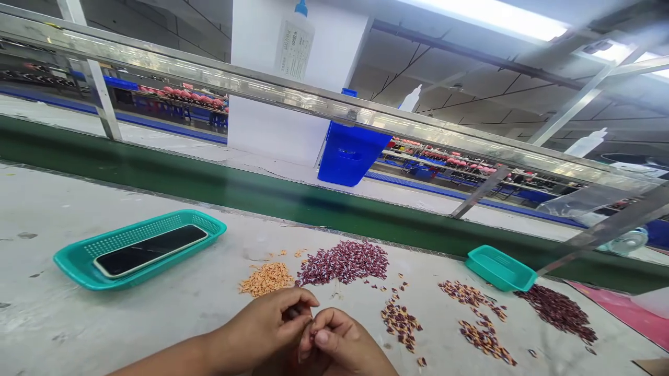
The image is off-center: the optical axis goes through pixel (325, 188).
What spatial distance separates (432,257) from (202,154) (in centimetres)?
128.9

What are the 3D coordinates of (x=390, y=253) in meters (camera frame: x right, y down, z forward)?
(0.213, 0.284, 0.543)

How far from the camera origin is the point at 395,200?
102.9 centimetres

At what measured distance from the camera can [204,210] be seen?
1.744 feet

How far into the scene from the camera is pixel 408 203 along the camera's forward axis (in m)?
1.047

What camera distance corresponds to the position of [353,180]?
3.549 ft

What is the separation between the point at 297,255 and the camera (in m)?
0.441

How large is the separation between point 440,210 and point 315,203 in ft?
2.751

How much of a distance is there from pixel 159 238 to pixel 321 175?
0.887 meters

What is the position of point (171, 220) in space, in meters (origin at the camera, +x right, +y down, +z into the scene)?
(-0.391, 0.109, 0.422)

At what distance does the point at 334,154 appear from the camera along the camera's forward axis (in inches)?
37.86

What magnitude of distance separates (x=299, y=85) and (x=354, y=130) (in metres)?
0.569

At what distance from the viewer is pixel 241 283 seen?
342mm

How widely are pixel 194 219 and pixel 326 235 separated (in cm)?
38.4

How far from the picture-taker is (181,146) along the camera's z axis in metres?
0.999

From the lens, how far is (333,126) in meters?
0.864

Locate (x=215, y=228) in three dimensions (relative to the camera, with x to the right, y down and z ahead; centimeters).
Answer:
(-28.0, 13.9, 42.4)
